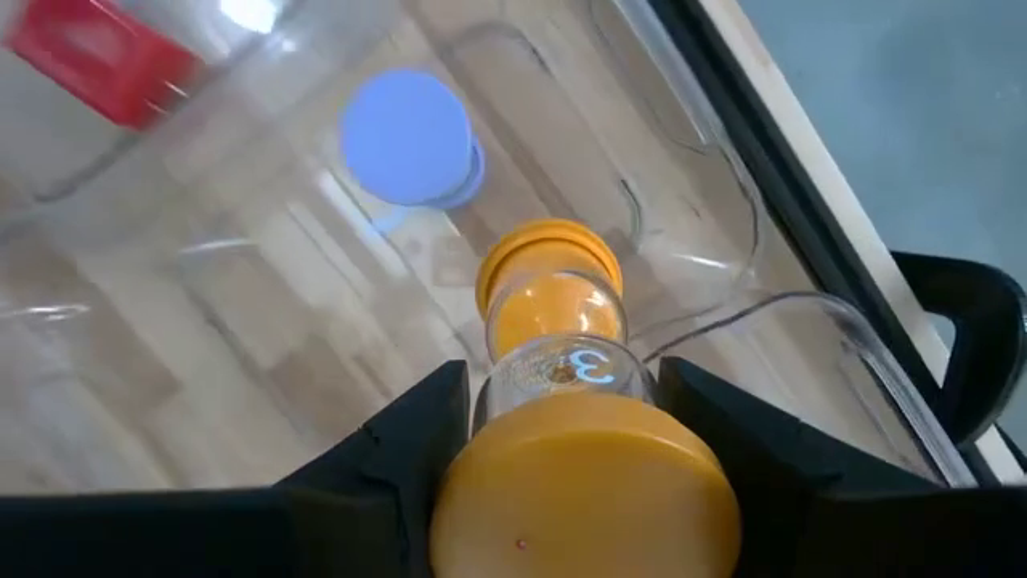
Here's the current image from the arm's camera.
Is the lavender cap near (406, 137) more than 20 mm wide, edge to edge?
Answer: yes
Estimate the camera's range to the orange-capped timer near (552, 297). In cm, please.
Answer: 12.3 cm
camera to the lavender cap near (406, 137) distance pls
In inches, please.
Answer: 6.7 in
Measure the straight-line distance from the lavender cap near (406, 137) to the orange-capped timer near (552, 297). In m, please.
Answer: 0.084 m
